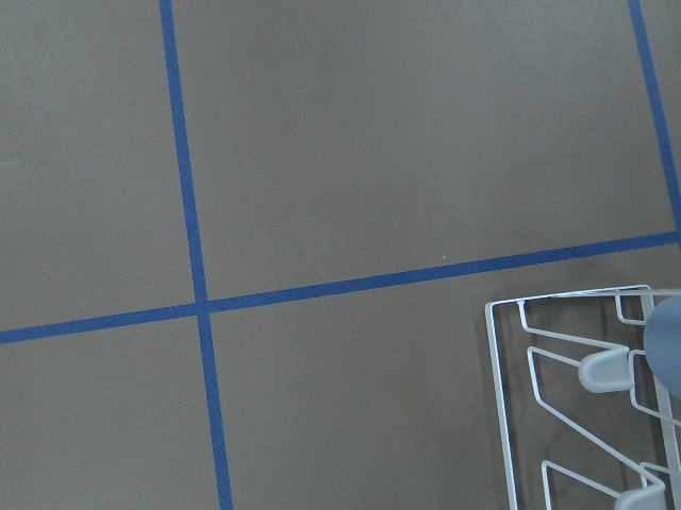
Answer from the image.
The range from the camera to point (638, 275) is 40.7 cm.
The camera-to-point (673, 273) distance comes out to 40.7 cm.
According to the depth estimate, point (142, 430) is 39.2 cm from the camera.
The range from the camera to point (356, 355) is 39.9 cm.
